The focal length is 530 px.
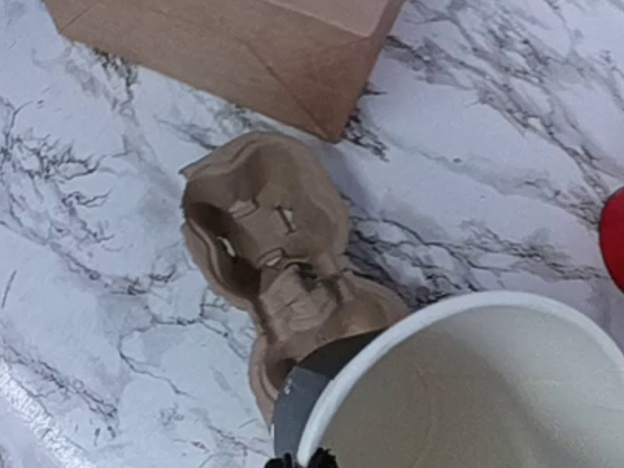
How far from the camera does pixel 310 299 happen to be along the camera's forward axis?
31.2cm

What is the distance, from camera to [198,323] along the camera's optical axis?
0.348m

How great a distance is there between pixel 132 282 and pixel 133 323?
0.091ft

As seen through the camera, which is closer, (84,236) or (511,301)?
(511,301)

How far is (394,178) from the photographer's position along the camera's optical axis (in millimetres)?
387

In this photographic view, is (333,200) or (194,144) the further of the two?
(194,144)

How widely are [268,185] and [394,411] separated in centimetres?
21.1

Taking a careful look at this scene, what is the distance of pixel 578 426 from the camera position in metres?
0.122

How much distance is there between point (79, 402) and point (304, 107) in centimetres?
25.4

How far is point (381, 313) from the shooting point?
318mm

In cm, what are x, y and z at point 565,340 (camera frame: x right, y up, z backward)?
(5.8, -2.5, -11.2)

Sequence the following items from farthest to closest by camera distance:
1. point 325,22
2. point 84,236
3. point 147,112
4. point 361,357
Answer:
point 147,112 → point 84,236 → point 325,22 → point 361,357

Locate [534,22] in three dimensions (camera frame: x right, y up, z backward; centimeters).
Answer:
(21.0, 19.5, -44.3)

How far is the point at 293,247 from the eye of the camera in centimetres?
36.4

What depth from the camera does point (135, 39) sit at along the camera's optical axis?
0.367 m

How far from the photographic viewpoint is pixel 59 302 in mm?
343

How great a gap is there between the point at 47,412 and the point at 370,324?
22.6cm

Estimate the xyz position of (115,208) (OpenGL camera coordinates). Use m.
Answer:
(-0.141, 0.018, -0.366)

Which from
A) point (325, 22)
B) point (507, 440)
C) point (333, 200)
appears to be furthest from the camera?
point (333, 200)

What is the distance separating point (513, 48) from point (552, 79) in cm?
4.4

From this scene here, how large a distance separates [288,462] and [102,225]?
312 millimetres

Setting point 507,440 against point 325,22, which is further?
point 325,22

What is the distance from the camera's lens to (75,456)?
1.030 ft
